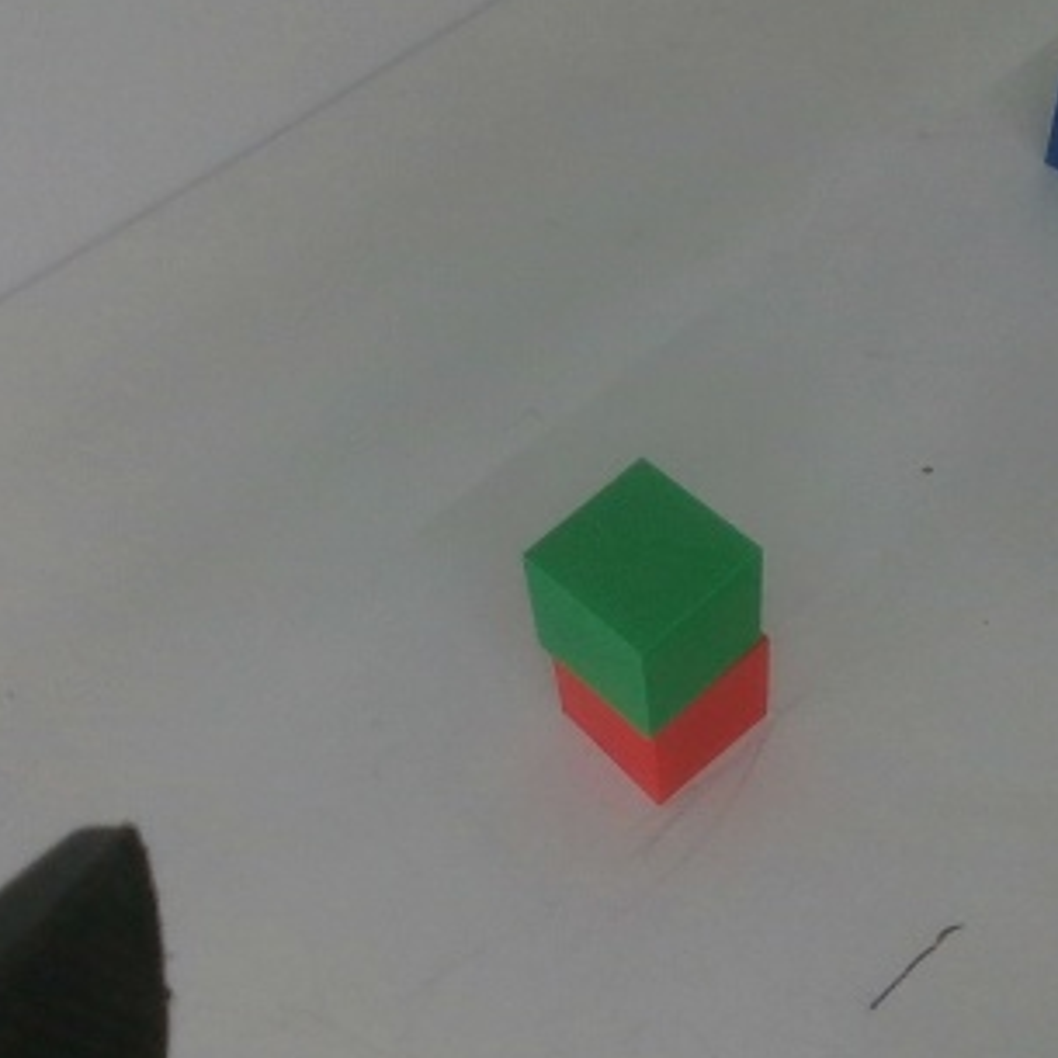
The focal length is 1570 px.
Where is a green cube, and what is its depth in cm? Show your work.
Pixel: (643, 574)
Endpoints: (571, 517), (723, 669)
Apparent size = sqrt((723 - 571)^2 + (669 - 517)^2) = 215 px
True size ≈ 6.7 cm
Depth = focal length * true size / apparent size = 1570 * 6.7 / 215 = 48.9 cm
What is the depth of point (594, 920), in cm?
50.1
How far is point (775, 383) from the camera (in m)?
0.639
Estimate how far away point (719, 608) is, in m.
0.458
